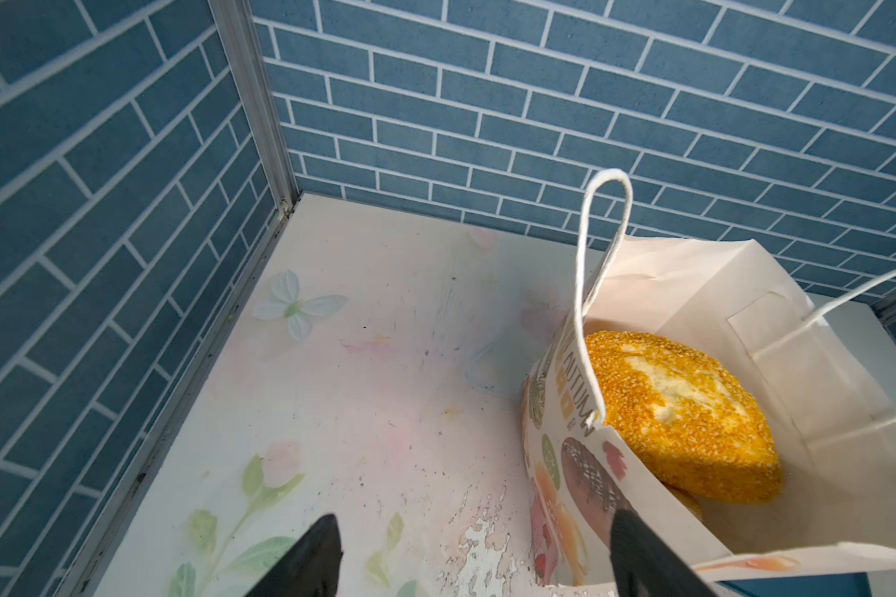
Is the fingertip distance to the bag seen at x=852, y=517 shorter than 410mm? Yep
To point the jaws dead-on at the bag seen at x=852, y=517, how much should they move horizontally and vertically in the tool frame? Right by 207mm, then down by 83mm
